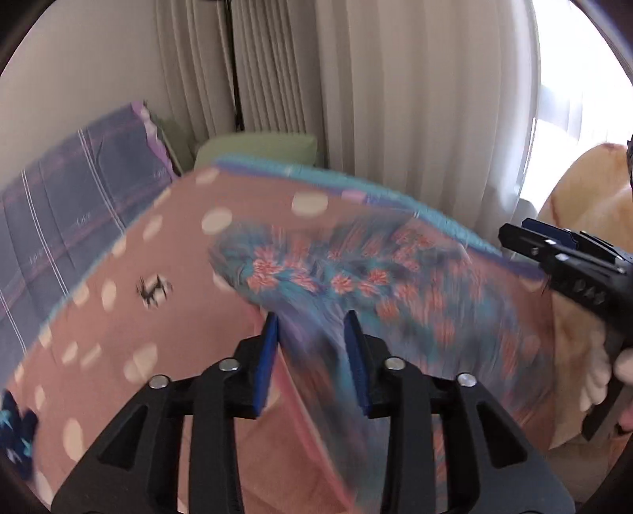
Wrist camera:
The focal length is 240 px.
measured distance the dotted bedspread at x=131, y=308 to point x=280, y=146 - 58 cm.
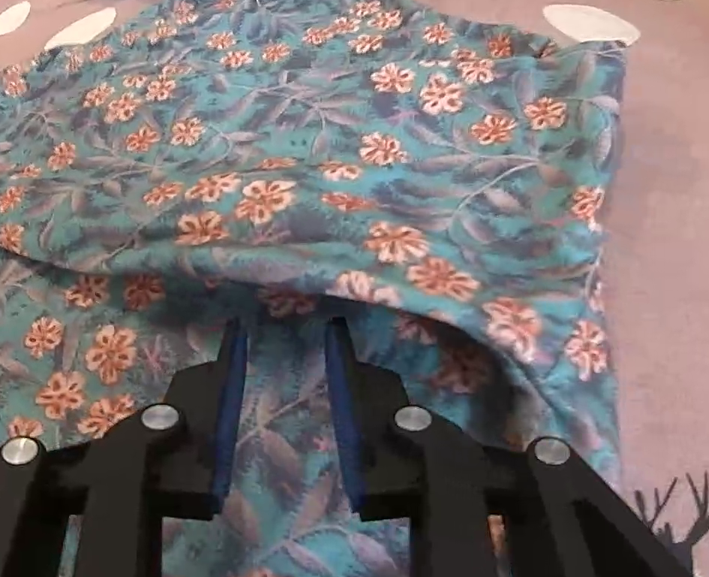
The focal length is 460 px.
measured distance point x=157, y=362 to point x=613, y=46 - 25 cm.
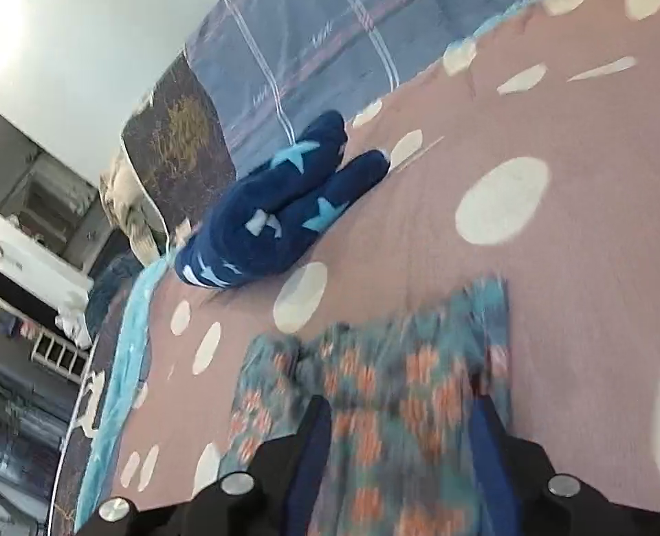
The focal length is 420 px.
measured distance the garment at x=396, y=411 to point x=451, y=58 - 61 cm.
